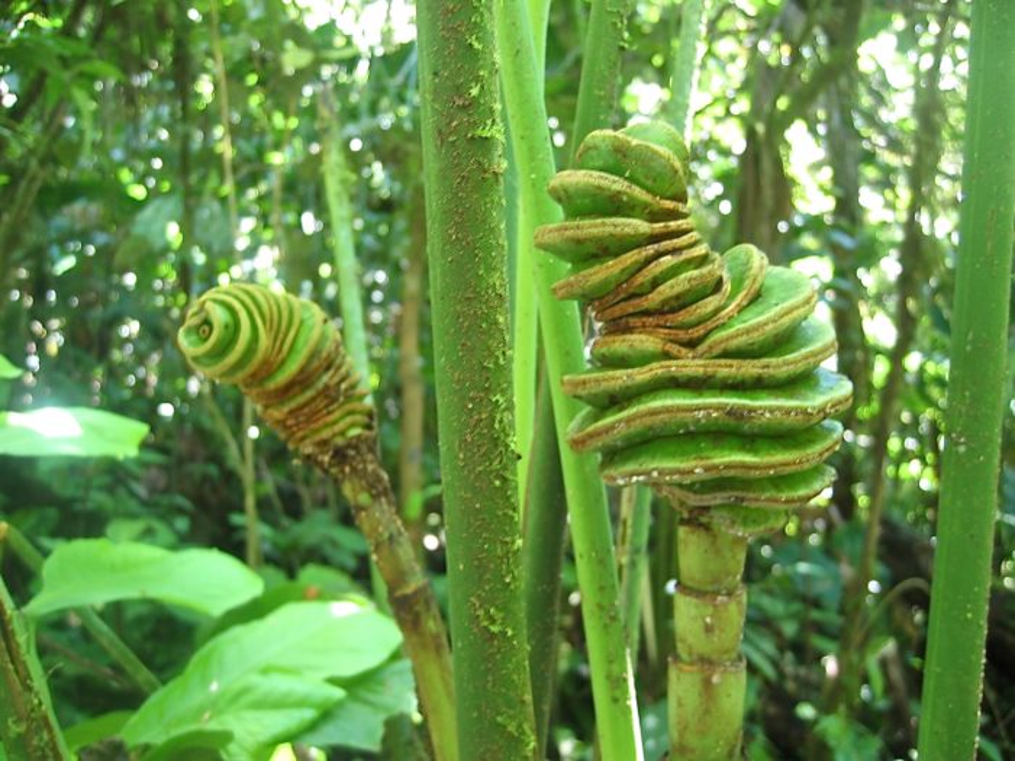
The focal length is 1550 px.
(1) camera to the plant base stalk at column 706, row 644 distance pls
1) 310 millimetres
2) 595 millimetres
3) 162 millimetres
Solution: 2
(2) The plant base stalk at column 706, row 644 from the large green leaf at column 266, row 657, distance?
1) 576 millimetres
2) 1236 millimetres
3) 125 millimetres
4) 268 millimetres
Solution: 4
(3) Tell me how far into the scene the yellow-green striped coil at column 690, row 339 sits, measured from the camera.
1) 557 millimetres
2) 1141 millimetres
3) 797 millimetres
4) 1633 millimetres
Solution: 1
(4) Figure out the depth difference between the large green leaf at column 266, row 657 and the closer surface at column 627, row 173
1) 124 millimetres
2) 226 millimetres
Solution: 2
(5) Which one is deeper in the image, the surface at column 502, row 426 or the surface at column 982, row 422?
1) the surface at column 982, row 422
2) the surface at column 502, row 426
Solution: 1
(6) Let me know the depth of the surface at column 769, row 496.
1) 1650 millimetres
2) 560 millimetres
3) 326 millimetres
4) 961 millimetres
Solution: 2
